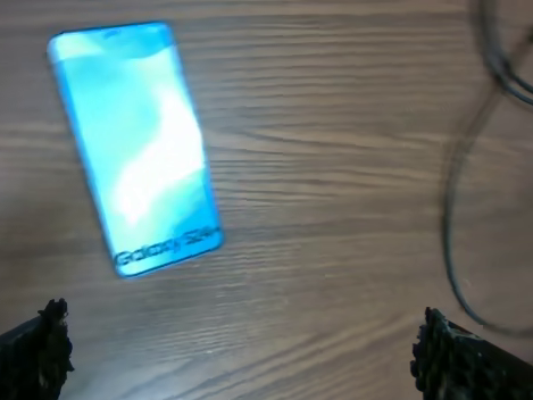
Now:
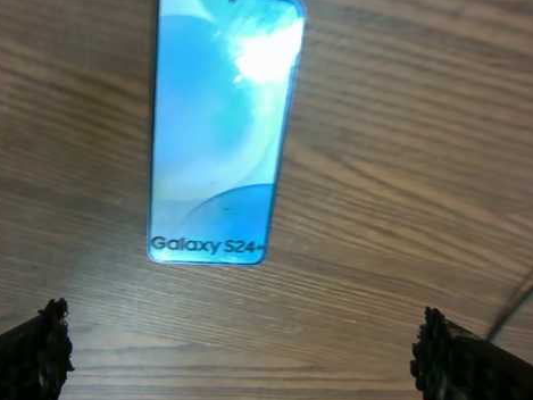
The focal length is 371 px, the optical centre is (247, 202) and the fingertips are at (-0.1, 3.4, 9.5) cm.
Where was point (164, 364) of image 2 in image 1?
[175, 392]
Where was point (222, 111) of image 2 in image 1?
[136, 117]
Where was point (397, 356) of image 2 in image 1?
[383, 293]
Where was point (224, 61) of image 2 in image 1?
[124, 79]
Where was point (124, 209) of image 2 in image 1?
[79, 240]
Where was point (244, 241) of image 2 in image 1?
[199, 228]
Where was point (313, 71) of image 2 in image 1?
[196, 70]
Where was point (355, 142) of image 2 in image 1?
[253, 115]
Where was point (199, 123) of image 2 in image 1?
[120, 135]
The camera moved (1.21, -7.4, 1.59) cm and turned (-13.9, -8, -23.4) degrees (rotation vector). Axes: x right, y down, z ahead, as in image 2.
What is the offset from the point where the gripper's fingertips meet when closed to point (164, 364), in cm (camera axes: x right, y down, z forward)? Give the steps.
Same point in image 1: (175, 392)
Lens distortion: small
Without the rotation = (175, 392) rotated by (13.9, 8, 23.4) degrees = (185, 259)
Shift in y = 259 - 364 = -105 px
Pixels from centre = 259 - 202 = 57 px
Depth = (focal length · move down - pixels from centre · move ahead) / shift = (371 · (-7.4) - 57 · 1.59) / (-105) = (-2745.4 - 90.63) / (-105) = -2836.03 / (-105) = 27.0 cm
Right of the camera = (x - centre x) · depth / focal length = (164 - 247) · 27.0 / 371 = -6.0 cm
Down from the camera = (y - centre y) · depth / focal length = (364 - 202) · 27.0 / 371 = 11.8 cm
Offset = (right, down, depth) - fingertips = (-6.0, 11.8, 27.0) - (-0.1, 3.4, 9.5) = (-5.9, 8.4, 17.5) cm
Between the fingers? no
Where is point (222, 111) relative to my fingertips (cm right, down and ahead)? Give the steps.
Same point in image 1: (136, 117)
Lens distortion: small
Without the rotation = (136, 117) rotated by (13.9, 8, 23.4) degrees = (246, -10)
Shift in y = -10 - 111 = -121 px
Pixels from centre = -10 - 202 = -212 px
Depth = (focal length · move down - pixels from centre · move ahead) / shift = (371 · (-7.4) - (-212) · 1.59) / (-121) = (-2745.4 - (-337.08)) / (-121) = -2408.32 / (-121) = 19.9 cm
Right of the camera = (x - centre x) · depth / focal length = (222 - 247) · 19.9 / 371 = -1.3 cm
Down from the camera = (y - centre y) · depth / focal length = (111 - 202) · 19.9 / 371 = -4.9 cm
Offset = (right, down, depth) - fingertips = (-1.3, -4.9, 19.9) - (-0.1, 3.4, 9.5) = (-1.2, -8.3, 10.4) cm
Between the fingers? no
